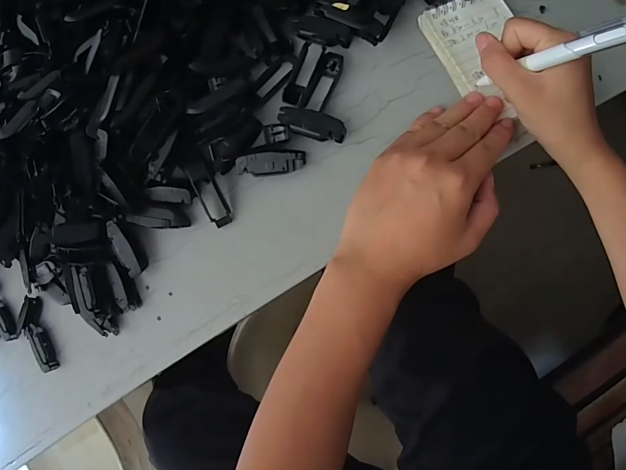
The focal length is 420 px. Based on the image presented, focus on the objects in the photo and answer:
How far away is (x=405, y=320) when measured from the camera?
0.325m

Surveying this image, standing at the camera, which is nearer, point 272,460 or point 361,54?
point 272,460

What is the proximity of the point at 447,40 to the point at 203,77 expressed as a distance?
0.592 ft

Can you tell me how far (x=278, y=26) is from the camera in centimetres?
30.5

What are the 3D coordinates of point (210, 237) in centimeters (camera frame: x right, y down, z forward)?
(-7.8, 0.1, 31.3)

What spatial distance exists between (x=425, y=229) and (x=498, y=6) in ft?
0.640

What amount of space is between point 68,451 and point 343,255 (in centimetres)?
91.6

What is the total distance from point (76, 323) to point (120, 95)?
0.203 metres

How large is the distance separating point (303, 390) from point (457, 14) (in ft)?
0.939

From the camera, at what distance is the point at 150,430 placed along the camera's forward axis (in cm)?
42.6

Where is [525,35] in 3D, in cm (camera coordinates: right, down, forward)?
(12.7, -13.0, 21.8)

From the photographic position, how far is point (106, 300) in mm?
311

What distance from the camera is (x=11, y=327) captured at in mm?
348

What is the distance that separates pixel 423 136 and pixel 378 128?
4.6cm

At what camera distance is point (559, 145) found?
9.13 inches

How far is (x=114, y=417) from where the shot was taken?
58.8 centimetres

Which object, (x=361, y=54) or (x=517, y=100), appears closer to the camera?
(x=517, y=100)

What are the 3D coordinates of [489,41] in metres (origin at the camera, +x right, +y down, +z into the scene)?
(0.109, -0.128, 0.233)

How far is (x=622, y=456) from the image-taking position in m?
0.442

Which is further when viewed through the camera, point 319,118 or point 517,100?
point 319,118

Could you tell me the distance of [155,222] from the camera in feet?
1.004
